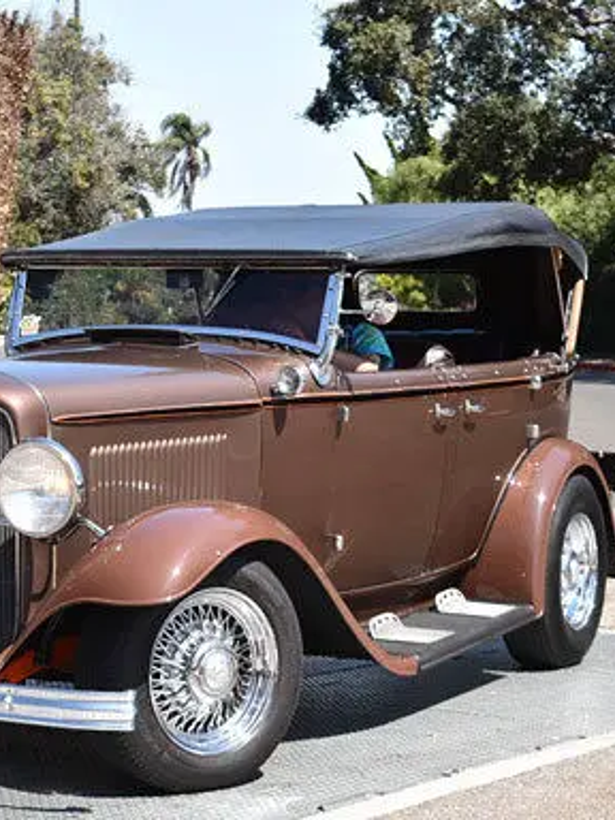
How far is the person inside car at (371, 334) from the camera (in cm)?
822.7
